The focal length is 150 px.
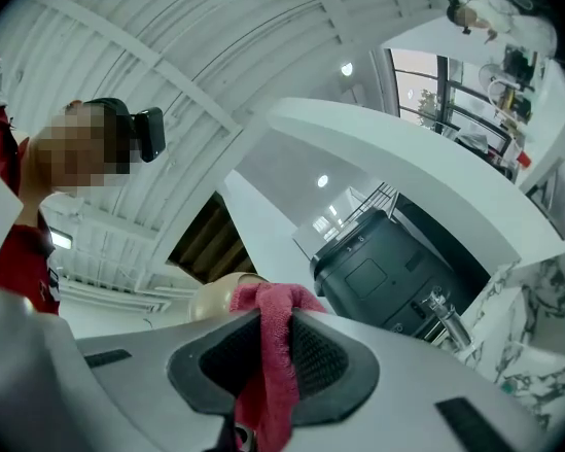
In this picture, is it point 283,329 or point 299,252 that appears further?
point 299,252

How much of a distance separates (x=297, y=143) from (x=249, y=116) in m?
1.27

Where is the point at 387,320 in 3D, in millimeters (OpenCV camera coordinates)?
(423, 373, 493)

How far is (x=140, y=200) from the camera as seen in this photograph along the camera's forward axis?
1.49 metres

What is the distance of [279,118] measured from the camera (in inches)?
44.47

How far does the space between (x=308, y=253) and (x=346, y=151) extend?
1374 millimetres

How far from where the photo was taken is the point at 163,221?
5.984 ft

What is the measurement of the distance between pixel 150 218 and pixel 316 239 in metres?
2.24

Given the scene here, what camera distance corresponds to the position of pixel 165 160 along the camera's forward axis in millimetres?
1398

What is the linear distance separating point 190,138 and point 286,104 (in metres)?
1.07

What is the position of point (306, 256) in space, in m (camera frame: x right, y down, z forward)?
(0.296, 0.383, 1.893)

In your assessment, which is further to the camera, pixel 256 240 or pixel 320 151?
pixel 320 151

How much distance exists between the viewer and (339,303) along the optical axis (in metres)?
0.66

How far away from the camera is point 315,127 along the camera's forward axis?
82.2 centimetres

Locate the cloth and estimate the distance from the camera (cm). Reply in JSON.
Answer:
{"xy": [273, 356], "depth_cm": 8.6}

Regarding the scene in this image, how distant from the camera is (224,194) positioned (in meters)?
1.50

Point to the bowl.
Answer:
[215,297]

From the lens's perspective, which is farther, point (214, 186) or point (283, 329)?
point (214, 186)

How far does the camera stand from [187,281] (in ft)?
8.92
